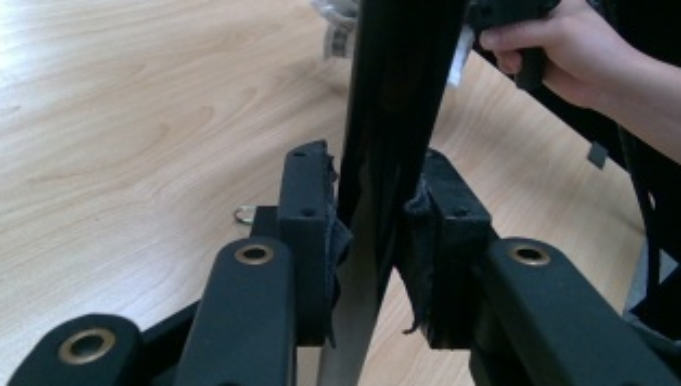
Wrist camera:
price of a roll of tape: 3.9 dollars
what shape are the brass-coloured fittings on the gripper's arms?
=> they're round, like little rings.
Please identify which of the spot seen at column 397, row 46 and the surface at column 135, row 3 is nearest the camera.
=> The spot seen at column 397, row 46.
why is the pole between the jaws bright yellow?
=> it isn't yellow, the pole between the jaws is black.
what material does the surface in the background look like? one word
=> wood
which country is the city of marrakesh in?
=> morocco
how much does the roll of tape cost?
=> the roll of tape costs 3.9 dollars.
